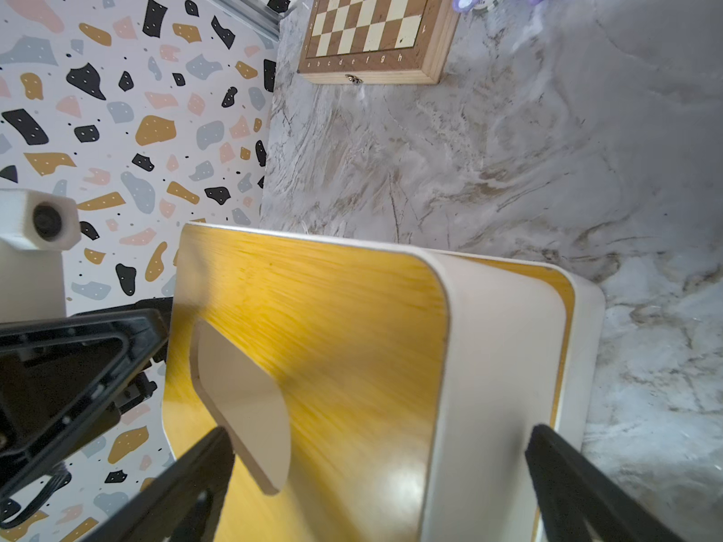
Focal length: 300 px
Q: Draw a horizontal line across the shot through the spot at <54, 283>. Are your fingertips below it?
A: Yes
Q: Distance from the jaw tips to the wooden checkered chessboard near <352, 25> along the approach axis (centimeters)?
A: About 36.2 centimeters
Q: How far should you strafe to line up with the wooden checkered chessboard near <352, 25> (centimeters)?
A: Left by 3.6 centimeters
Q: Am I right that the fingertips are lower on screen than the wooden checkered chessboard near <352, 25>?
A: Yes
